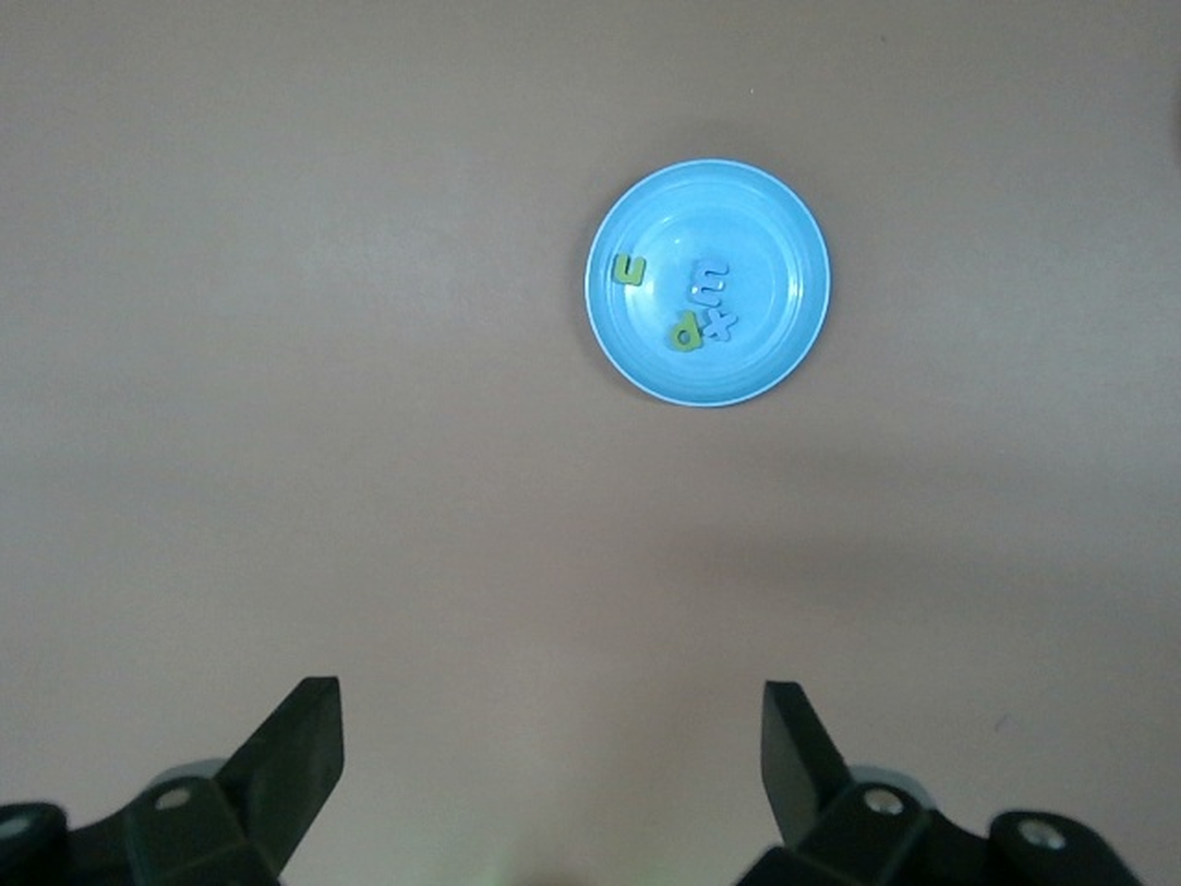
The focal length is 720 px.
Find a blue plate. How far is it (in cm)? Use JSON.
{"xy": [707, 268], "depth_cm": 60.3}
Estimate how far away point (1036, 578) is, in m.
0.630
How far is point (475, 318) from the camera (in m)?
0.628
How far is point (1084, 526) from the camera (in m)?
0.620
